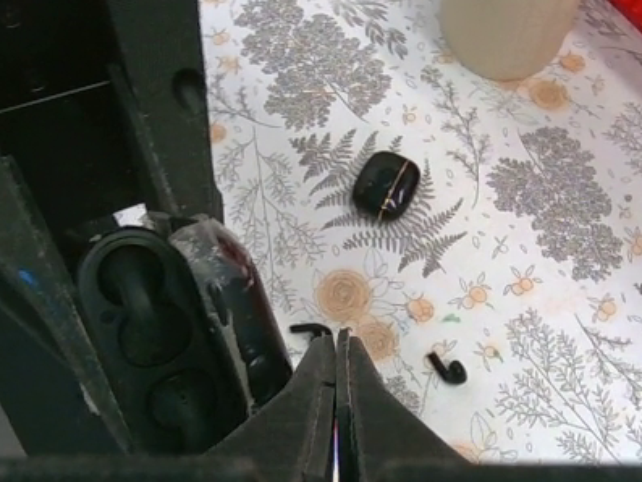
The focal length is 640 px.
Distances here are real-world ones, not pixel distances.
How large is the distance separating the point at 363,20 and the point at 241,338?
47.3 centimetres

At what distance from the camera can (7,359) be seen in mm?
466

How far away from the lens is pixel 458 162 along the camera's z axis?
50.2cm

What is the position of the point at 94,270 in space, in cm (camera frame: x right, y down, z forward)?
(-5.0, 0.7, 14.3)

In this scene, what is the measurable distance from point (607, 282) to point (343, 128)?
235 mm

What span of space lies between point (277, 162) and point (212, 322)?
0.38 meters

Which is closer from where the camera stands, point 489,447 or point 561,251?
point 489,447

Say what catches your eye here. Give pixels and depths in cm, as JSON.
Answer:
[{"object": "charging case", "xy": [149, 343], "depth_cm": 14.6}, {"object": "wireless bluetooth earbuds", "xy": [445, 367], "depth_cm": 44.1}]

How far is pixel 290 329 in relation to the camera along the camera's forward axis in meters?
0.46

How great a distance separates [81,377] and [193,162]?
0.06m

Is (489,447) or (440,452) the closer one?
(440,452)

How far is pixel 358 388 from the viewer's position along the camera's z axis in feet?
0.35

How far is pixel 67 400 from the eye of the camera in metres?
0.45

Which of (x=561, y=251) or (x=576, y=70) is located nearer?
(x=561, y=251)

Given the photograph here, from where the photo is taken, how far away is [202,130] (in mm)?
155

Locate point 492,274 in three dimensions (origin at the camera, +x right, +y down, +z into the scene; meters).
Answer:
(0.127, 0.025, 0.467)

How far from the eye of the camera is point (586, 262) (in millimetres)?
465

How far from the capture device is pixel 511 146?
0.50 m
